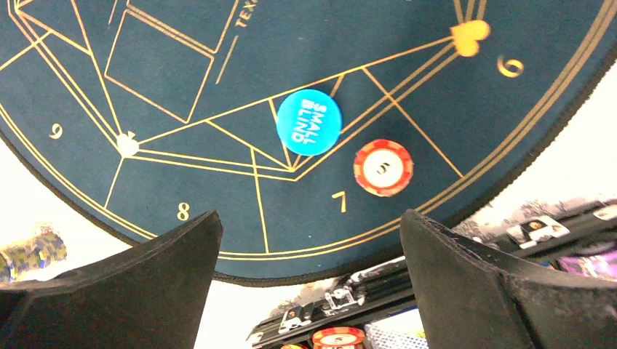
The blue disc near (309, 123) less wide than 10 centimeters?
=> yes
